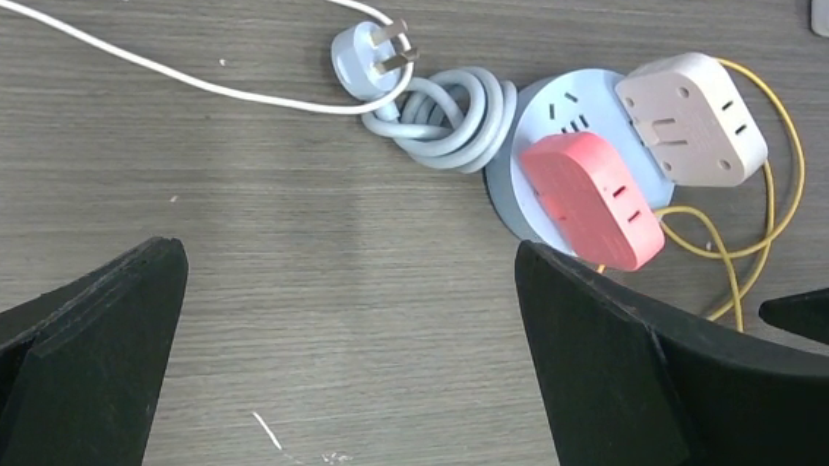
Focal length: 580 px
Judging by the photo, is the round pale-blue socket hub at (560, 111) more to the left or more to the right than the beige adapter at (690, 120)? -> left
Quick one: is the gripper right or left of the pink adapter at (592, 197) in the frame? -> left
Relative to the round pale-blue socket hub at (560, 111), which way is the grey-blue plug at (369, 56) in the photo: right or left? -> left
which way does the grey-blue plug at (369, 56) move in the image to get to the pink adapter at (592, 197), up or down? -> down
